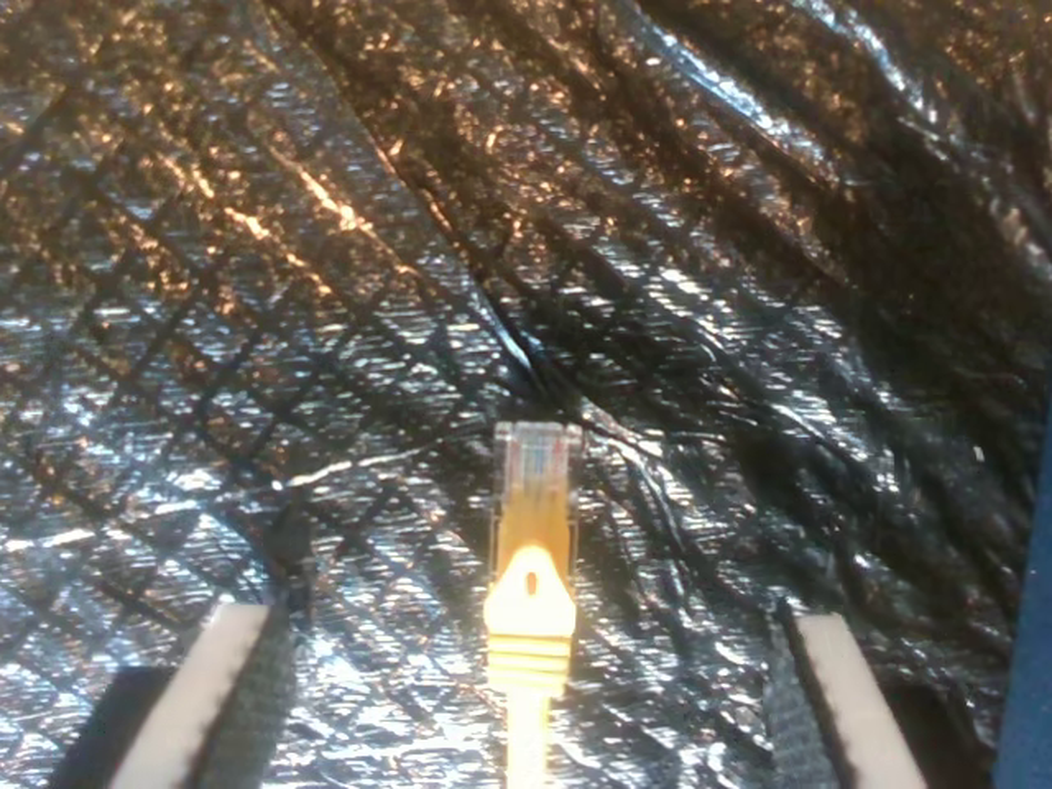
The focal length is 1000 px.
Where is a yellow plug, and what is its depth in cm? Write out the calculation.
Pixel: (531, 615)
Edge pixels: (485, 604), (574, 607)
Apparent span = √((574 - 485)² + (607 - 604)²) = 89 px
Real span ≈ 1.2 cm
Distance from the camera = focal length · real span / apparent span = 1000 · 1.2 / 89 = 13.5 cm
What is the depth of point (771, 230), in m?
0.137
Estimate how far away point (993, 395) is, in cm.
15.3
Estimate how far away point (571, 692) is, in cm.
15.4
